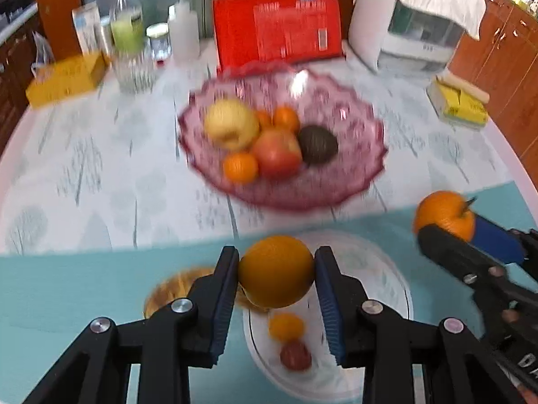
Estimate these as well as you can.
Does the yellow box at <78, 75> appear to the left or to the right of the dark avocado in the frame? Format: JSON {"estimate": "left"}
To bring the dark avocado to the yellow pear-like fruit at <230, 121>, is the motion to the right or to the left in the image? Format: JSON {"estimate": "left"}
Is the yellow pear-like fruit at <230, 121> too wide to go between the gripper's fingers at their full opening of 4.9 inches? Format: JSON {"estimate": false}
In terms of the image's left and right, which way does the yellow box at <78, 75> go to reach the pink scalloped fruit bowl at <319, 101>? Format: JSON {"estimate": "right"}
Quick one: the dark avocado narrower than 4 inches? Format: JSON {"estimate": true}
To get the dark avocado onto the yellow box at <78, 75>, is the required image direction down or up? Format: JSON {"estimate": "up"}
